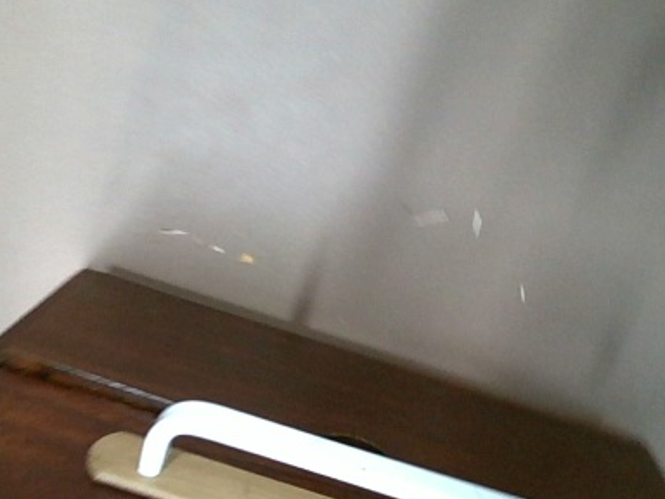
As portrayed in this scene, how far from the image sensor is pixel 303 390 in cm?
32.7

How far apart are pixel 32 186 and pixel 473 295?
10.04 inches

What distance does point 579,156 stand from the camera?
0.347 m

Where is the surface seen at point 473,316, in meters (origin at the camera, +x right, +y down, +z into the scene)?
(0.077, 0.037, 0.377)

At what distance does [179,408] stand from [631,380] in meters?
0.265

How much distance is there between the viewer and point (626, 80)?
1.100ft

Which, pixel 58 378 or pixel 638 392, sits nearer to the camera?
pixel 58 378

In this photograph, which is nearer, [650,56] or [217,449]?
[217,449]

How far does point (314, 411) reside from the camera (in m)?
0.310

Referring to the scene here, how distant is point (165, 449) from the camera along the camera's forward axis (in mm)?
235

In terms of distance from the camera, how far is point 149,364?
0.993 ft

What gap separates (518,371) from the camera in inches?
15.14

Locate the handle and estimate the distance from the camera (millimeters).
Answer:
(371, 472), 224 millimeters

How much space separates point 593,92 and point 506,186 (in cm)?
5.7

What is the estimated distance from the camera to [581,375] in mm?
382

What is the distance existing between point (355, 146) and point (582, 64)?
0.367ft

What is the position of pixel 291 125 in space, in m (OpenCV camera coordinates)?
(-0.022, -0.063, 0.353)
